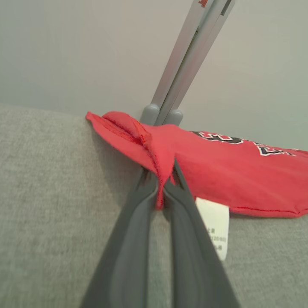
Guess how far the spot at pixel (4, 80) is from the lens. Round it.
approximately 0.39 metres
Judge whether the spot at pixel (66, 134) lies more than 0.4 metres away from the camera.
no
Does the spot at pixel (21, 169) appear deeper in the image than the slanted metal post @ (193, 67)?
no
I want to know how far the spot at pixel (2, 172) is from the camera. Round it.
approximately 0.12 metres
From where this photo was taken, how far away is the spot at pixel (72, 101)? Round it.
approximately 0.45 metres
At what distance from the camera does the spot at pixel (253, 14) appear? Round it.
approximately 0.39 metres
